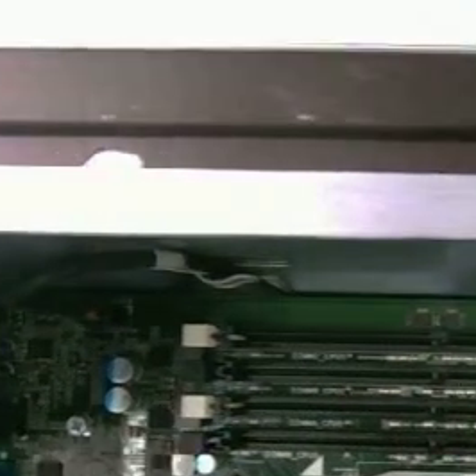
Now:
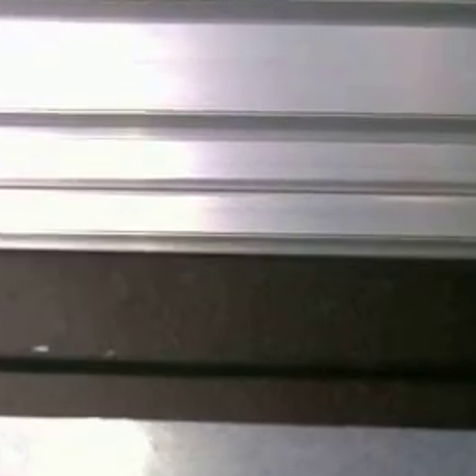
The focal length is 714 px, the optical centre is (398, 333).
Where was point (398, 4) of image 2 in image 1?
out of view
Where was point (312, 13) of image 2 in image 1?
out of view
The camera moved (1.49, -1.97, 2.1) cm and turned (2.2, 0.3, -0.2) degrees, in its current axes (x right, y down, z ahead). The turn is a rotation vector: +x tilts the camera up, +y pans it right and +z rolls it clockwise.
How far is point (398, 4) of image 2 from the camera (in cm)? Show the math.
In image 1: out of view, so can't triangulate
Depth ≈ 23.3 cm
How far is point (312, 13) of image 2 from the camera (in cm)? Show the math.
In image 1: out of view, so can't triangulate
Depth ≈ 23.3 cm
